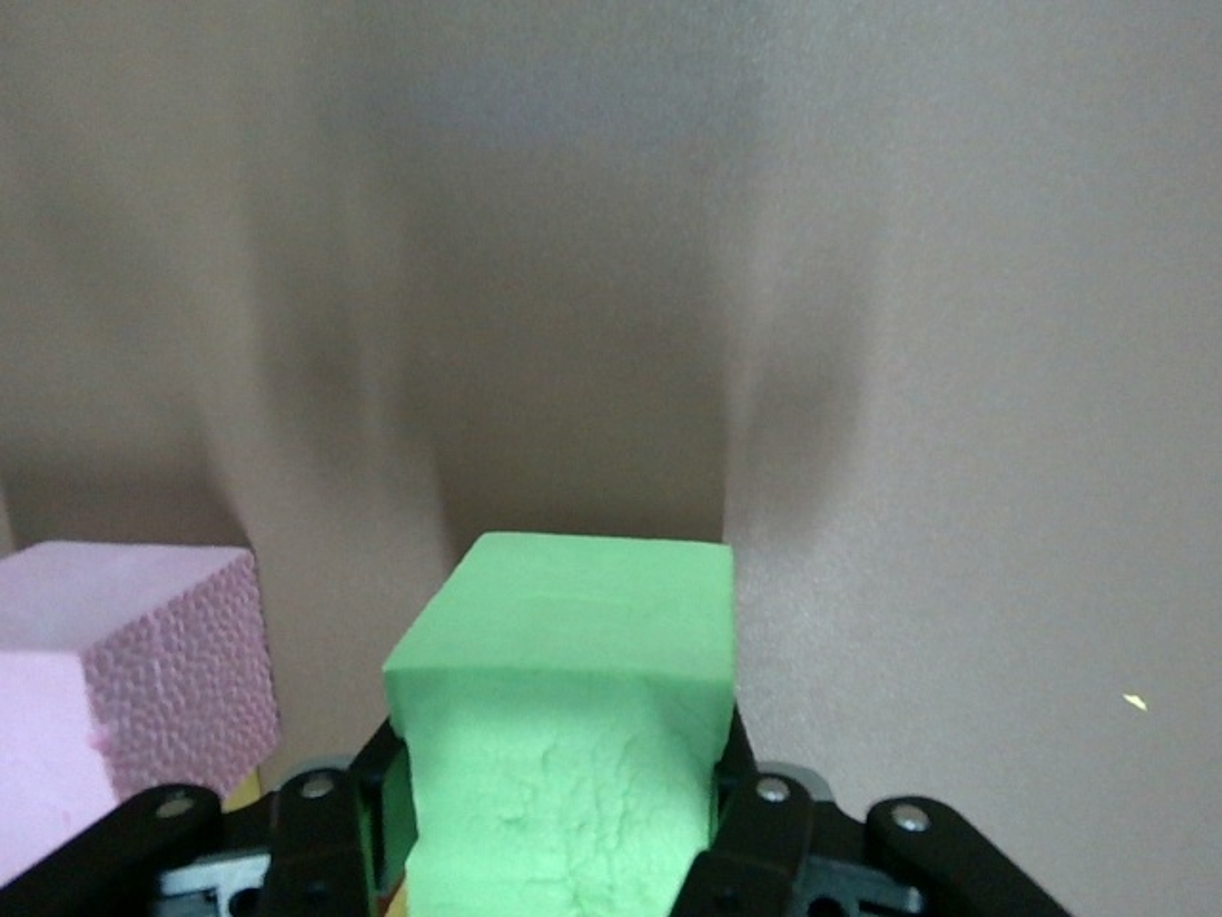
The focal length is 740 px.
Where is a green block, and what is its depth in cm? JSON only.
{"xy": [562, 679], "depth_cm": 12.1}
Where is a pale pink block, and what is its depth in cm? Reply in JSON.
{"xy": [134, 644], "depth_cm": 15.8}
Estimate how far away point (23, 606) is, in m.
0.165
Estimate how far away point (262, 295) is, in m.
0.182
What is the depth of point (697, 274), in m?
0.170
